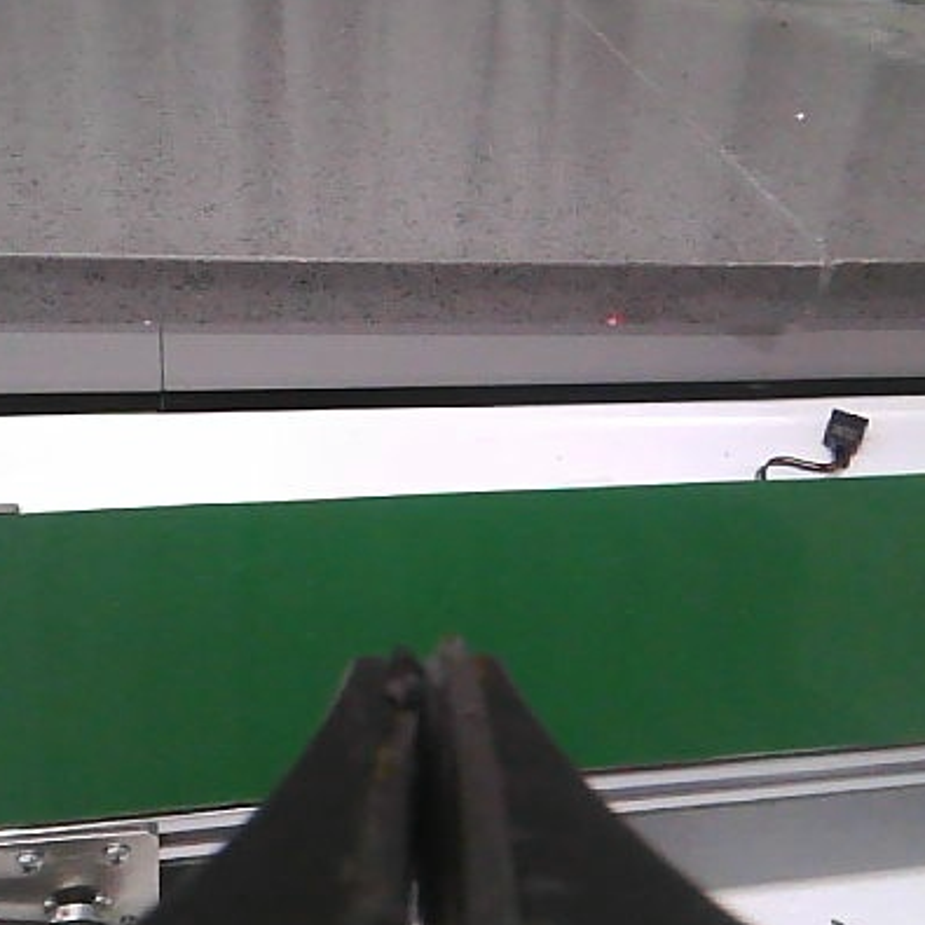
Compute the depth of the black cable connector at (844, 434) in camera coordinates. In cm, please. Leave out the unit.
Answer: 66.8
